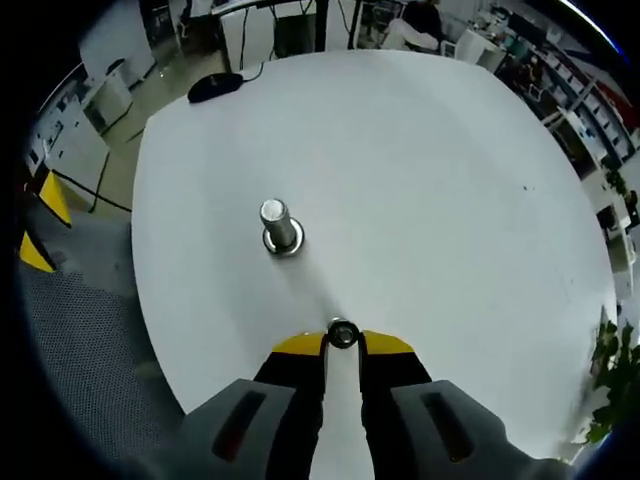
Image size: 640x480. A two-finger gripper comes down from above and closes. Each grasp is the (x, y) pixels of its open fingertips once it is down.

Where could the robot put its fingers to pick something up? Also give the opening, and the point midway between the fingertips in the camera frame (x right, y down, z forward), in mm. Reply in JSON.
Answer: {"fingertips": [[267, 265], [290, 195]], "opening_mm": 61, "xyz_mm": [-42, -9, 159]}

